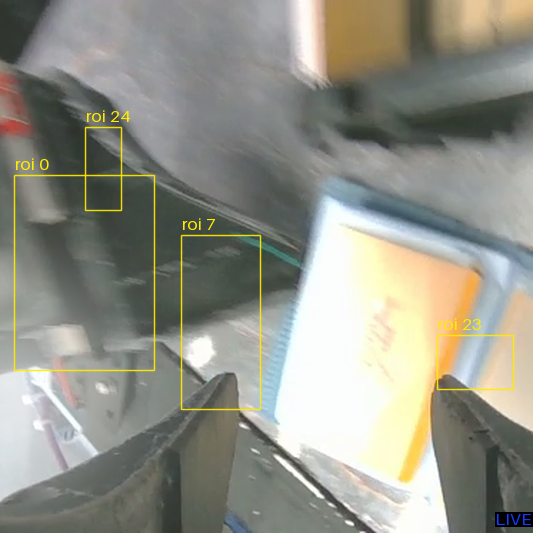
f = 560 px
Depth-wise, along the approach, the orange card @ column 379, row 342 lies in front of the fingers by 42 mm.
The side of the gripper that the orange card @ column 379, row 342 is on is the right.
